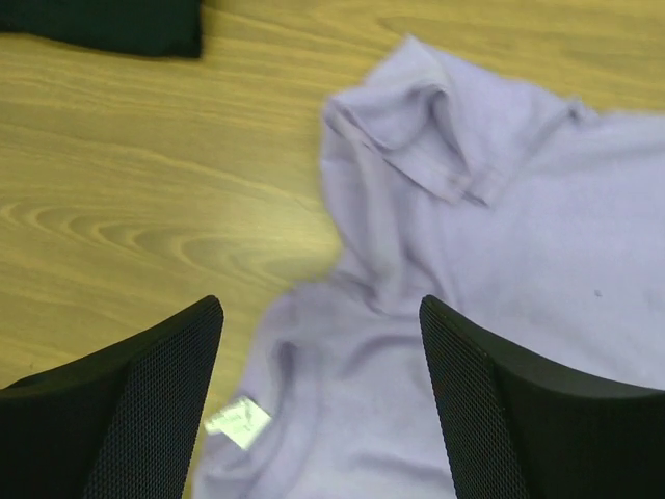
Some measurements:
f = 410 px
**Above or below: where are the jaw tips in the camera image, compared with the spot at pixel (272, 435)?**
The jaw tips appear above the spot at pixel (272, 435) in the camera image.

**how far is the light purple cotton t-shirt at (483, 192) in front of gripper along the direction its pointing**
Approx. 10.7 cm.

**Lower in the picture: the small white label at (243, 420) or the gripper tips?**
The small white label at (243, 420) is lower in the picture.

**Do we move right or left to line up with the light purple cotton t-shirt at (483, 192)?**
Right, as far as I can tell.

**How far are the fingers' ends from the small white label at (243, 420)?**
Approximately 14.3 cm.

